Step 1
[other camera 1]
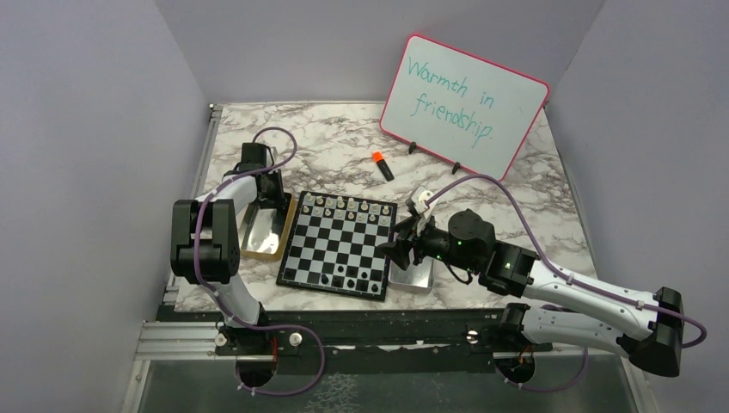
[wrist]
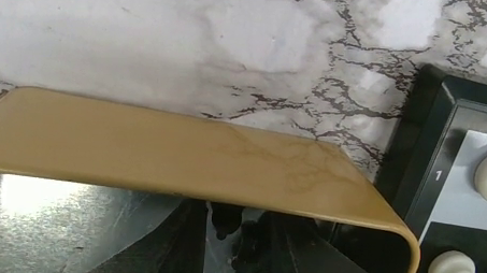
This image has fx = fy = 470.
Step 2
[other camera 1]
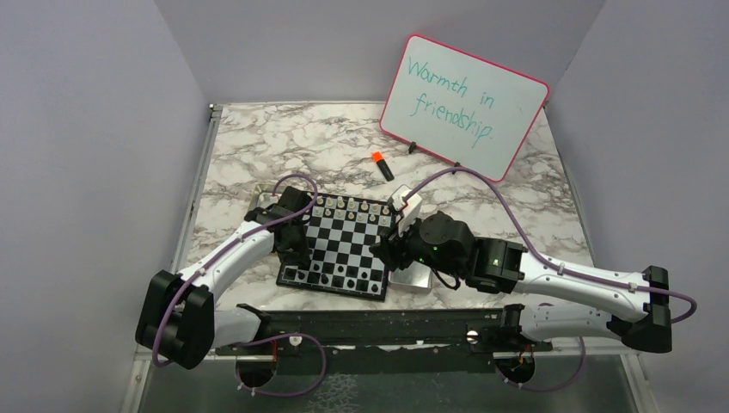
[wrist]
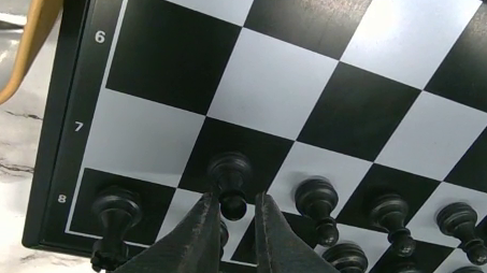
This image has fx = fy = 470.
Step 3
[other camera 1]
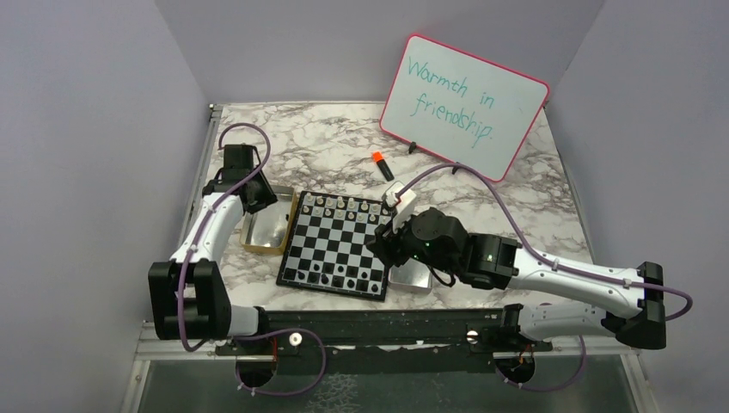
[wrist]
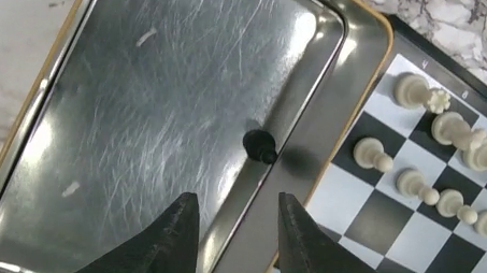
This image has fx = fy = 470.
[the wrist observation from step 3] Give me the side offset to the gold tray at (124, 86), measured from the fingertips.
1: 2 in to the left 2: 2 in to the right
1
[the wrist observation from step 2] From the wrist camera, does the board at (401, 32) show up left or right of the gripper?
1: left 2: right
2
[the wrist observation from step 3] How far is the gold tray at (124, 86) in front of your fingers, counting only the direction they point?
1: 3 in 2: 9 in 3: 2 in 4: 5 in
1
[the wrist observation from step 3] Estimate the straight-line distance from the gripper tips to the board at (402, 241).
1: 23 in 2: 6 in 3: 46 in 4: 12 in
2
